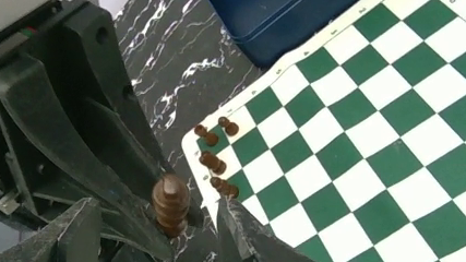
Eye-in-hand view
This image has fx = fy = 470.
(1) Does the end effector have to travel left to line up with the blue tray at (271, 20)?
Solution: No.
(2) What's the distance to the board at (429, 154) from the camera position? Tell me briefly.
Solution: Around 16.2 in.
(3) Is the pawn at (168, 192) less than 1 in from the gripper's fingertips?
Solution: No.
(4) How far forward, along the gripper's axis, is the blue tray at (271, 20) from the tips of the jaws? Tell me briefly.
Solution: Something like 14.0 in.
(5) Is the board at (429, 154) on the gripper's right or left side? Tell me briefly.
Solution: My answer: right.
